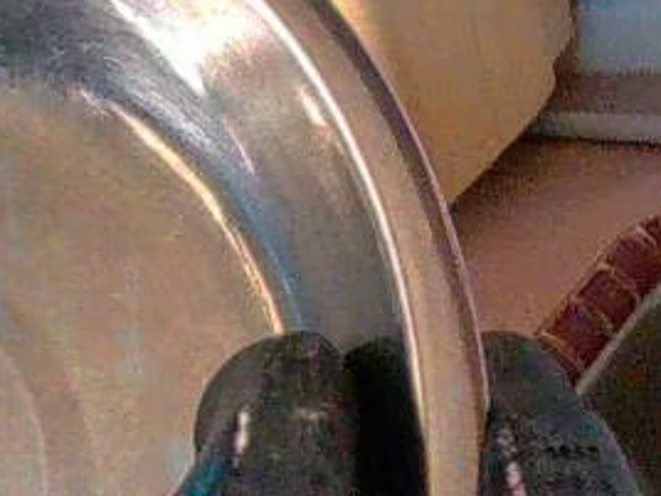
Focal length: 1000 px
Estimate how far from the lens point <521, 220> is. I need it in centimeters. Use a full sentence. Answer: The camera is separated from point <521, 220> by 34.4 centimeters.
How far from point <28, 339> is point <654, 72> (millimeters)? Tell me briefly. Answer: Straight-line distance, point <654, 72> to point <28, 339>: 340 millimeters.
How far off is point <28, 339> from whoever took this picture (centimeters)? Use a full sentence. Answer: The range from the camera to point <28, 339> is 12.9 centimeters.
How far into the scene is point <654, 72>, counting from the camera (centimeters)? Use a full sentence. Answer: In this image, the depth of point <654, 72> is roughly 41.1 centimeters.
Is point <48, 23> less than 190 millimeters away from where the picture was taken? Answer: yes
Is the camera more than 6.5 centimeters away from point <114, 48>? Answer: yes
